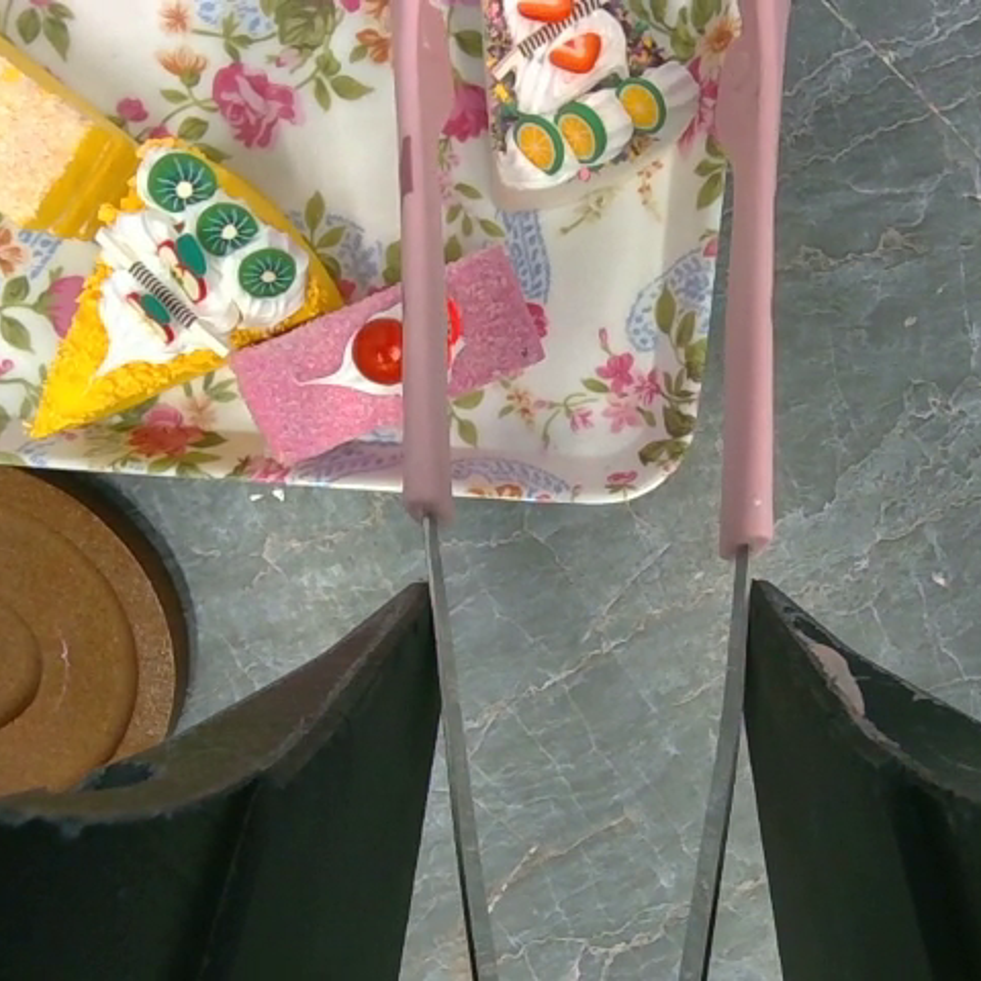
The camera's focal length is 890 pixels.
Sorting the pink cherry-topped slice at pixel (334, 379) and the yellow wedge at pixel (182, 266) by pixel x in descending order, which comes first, the pink cherry-topped slice at pixel (334, 379) or the yellow wedge at pixel (182, 266)?
Answer:
the pink cherry-topped slice
Measuring distance in pixels from the image's bottom edge, which of the yellow wedge at pixel (182, 266) or the white pastry at pixel (577, 84) is closer?
Answer:
the yellow wedge
Were the yellow wedge at pixel (182, 266) swapped with the white pastry at pixel (577, 84), would the yellow wedge at pixel (182, 266) move toward the right side of the frame?
Answer:
yes
If the white pastry at pixel (577, 84) is handed over to where the pink cherry-topped slice at pixel (334, 379) sits, which way does it travel in the image, right or left?
Answer:
left
